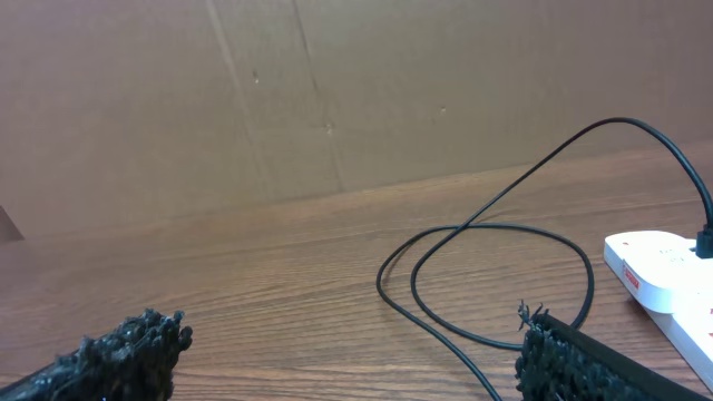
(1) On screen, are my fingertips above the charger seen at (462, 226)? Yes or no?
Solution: No.
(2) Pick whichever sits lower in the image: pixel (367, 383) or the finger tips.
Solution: In the image, pixel (367, 383) appears lower than the finger tips.
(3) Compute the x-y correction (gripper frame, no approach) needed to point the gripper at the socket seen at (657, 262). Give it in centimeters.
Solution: To center the socket seen at (657, 262) on the tool axis, the gripper moves 22.5 centimeters to the right and 8.2 centimeters down.
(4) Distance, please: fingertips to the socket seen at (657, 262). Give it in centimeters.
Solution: About 28.3 centimeters straight-line.
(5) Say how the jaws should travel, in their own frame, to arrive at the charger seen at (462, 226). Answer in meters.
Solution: Move 0.137 meters to the right, 0.153 meters down and 0.334 meters forward.
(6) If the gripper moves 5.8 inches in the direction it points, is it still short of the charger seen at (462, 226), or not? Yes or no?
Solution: Yes
